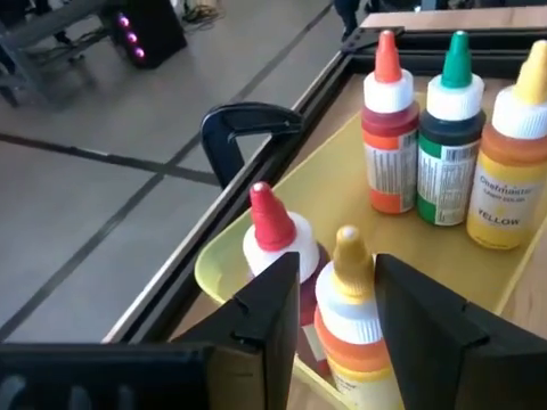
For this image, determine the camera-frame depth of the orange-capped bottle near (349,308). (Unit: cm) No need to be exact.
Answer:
11 cm
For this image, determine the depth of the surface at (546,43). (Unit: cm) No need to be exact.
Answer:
14 cm
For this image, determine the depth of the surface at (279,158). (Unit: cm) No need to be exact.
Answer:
32 cm
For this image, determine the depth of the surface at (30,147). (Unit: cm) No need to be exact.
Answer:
260 cm
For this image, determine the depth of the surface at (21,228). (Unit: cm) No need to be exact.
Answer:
196 cm
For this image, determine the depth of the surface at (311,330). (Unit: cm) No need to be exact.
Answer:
14 cm
